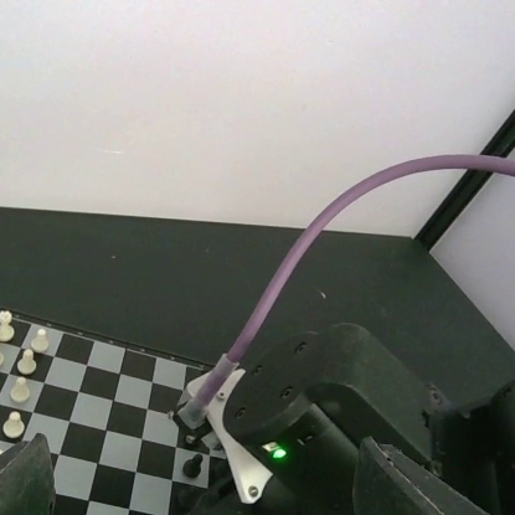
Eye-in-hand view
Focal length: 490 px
The side-to-side move that centers the gripper on the board at x=103, y=394 is 3.8 inches to the left.
The off-center distance of the black pawn at x=191, y=468 from the gripper centerline is 0.6 inches to the left.
The along-axis distance from the fingertips to the board at x=103, y=394 works out to 11.6 inches.
